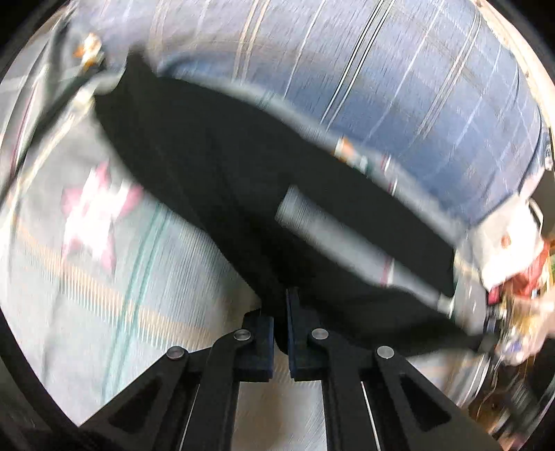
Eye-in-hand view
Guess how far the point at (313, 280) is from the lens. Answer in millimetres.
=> It's about 173mm away.
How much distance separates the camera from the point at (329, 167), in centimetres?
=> 22.0cm, roughly.
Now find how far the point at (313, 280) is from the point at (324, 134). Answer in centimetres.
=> Close to 23.3cm.
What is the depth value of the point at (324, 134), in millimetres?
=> Its depth is about 293mm.
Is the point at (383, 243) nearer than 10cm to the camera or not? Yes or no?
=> no
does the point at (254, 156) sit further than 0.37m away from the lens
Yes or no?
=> no
